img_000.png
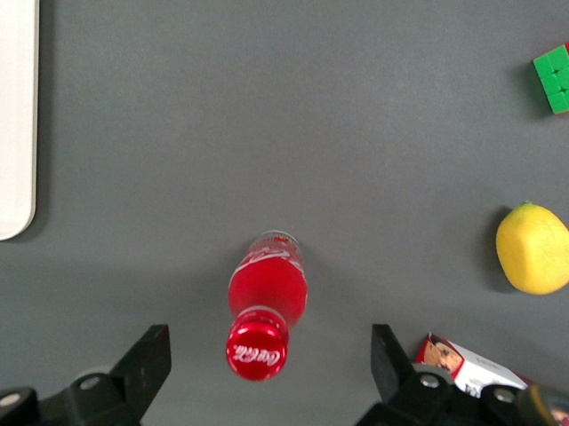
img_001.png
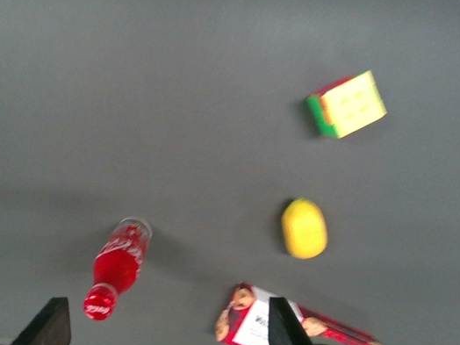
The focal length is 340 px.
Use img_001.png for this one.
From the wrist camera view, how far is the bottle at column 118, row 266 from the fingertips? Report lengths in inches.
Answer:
8.7 inches
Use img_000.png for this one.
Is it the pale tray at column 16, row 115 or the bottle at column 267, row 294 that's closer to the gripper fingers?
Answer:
the bottle
